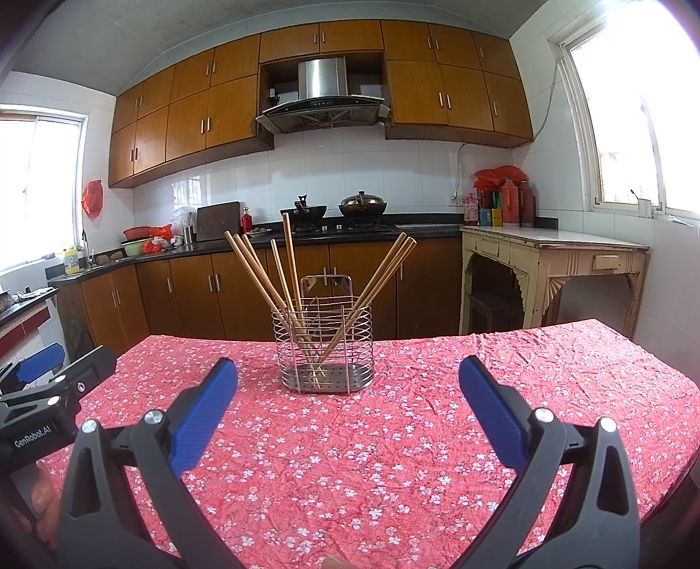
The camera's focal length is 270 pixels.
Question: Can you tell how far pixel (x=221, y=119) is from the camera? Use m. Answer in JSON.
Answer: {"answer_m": 1.50}

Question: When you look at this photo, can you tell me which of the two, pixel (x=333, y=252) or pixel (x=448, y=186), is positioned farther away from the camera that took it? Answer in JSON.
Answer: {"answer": "pixel (x=448, y=186)"}

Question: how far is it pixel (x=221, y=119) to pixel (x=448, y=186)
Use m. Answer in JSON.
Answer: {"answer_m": 1.81}

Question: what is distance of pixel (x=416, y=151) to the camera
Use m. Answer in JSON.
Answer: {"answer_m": 1.89}

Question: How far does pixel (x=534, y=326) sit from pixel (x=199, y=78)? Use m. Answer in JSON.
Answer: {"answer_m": 2.62}

